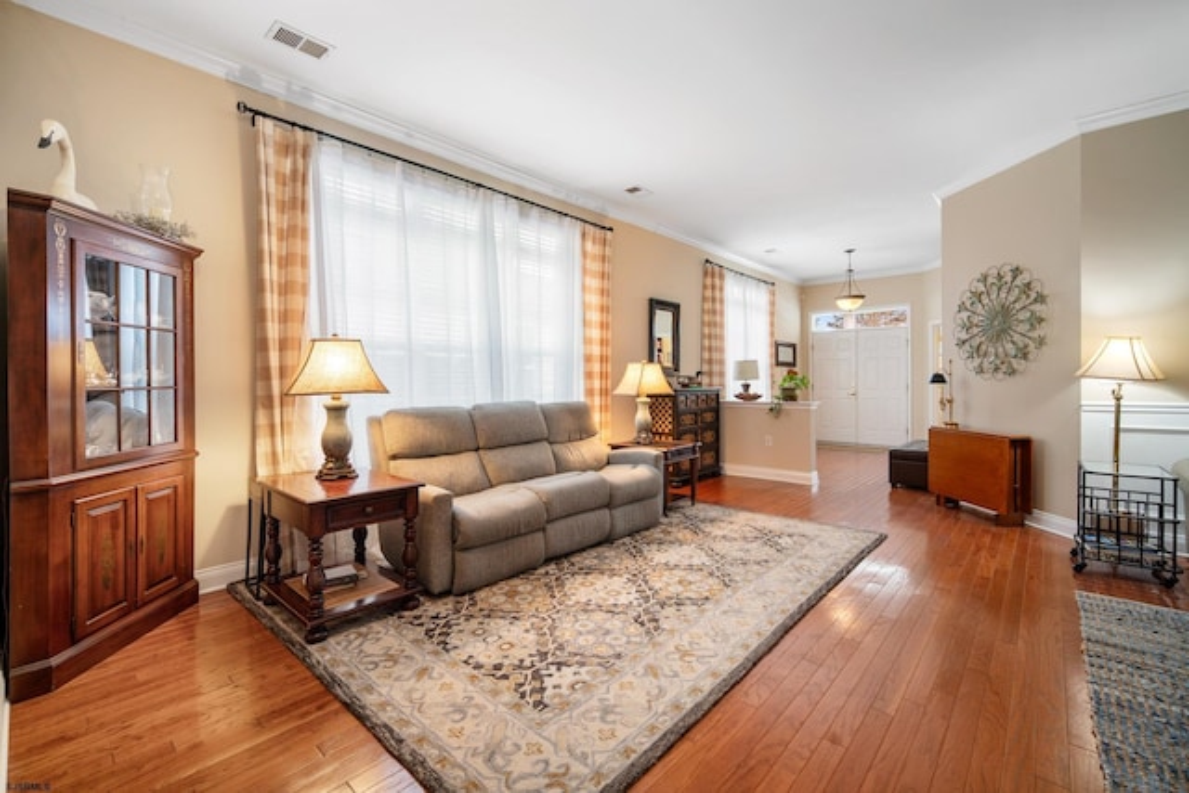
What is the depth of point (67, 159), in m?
2.131
